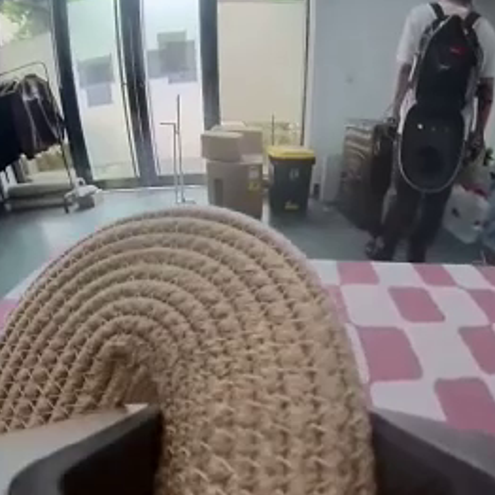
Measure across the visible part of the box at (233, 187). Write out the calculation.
Actual span ≈ 46.9 cm
Opposite edges: (208, 187), (263, 187)
Span in the image = 263 − 208 = 55 px
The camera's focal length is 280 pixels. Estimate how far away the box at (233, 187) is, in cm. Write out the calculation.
Depth = focal length × actual span / span in the image = 280 × 46.9 / 55 = 238.8 cm
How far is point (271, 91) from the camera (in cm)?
263.2
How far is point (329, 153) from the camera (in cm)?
265.2
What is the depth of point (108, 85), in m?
2.493
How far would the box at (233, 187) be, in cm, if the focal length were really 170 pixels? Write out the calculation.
Depth = focal length × actual span / span in the image = 170 × 46.9 / 55 = 145.0 cm
